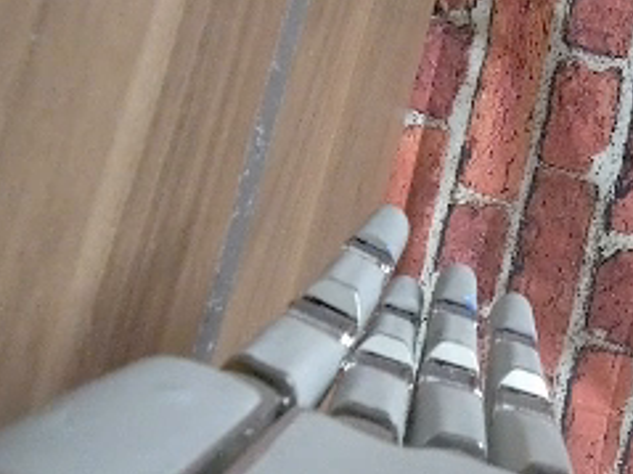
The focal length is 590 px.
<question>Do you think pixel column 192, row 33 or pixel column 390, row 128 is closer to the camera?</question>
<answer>pixel column 192, row 33</answer>
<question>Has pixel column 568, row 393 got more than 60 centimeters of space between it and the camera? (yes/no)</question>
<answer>No.</answer>
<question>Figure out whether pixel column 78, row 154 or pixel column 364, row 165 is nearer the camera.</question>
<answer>pixel column 78, row 154</answer>
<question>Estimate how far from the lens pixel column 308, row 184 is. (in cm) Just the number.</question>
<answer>32.7</answer>
